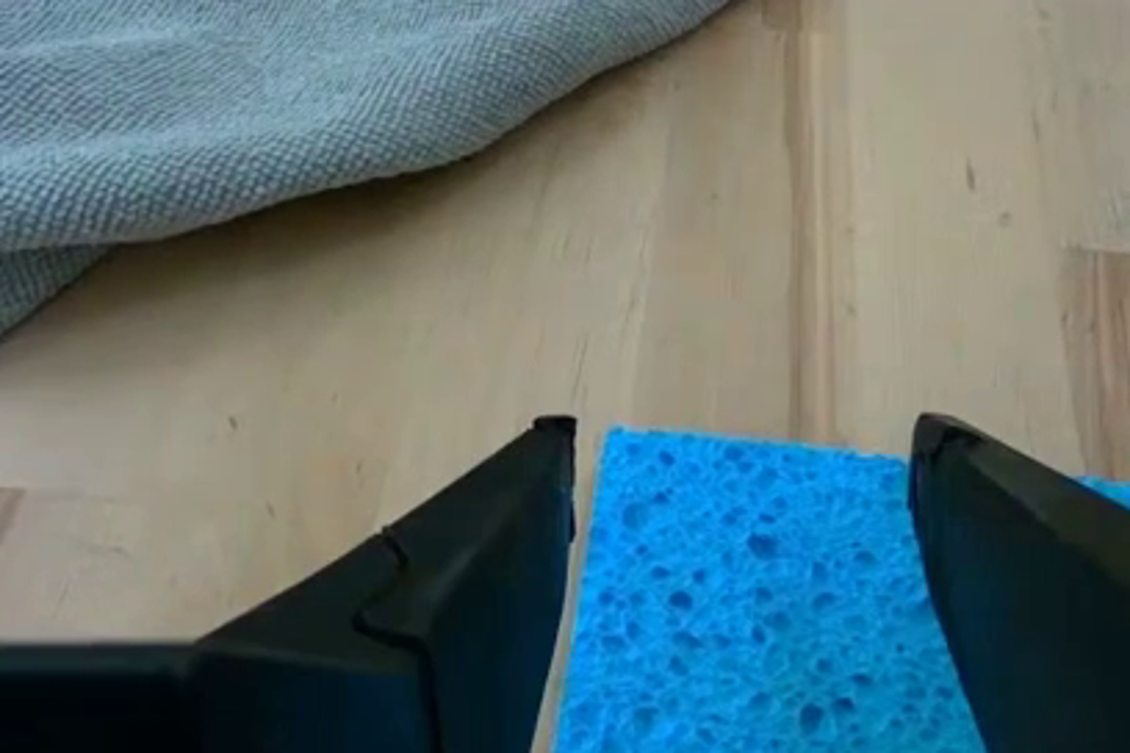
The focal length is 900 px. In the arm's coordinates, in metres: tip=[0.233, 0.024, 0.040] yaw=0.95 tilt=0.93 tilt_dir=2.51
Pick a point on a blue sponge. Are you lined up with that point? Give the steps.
Blue sponge: pixel (840, 604)
Spot straight below the gripper: (726, 559)
Error right in the picture ≈ 0.019 m
Error up in the picture ≈ -0.007 m
Picture right, in the arm's axes = (cos(yaw), sin(yaw)) = (cos(0.95), sin(0.95)) = (0.582, 0.813)
Picture up, in the arm's axes = (-sin(yaw), cos(yaw)) = (-0.813, 0.582)
Move = error right × picture right + error up × picture up = 0.019 × (0.582, 0.813) + (-0.007) × (-0.813, 0.582) = (0.017, 0.011) m
New position = tip + move = (0.233, 0.024) + (0.017, 0.011) = (0.250, 0.035) m
Distance to move = √(0.017² + 0.011²) = 0.02025 m
Lined up (within 0.02 m)? 0.02025 ≥ 0.02, so no
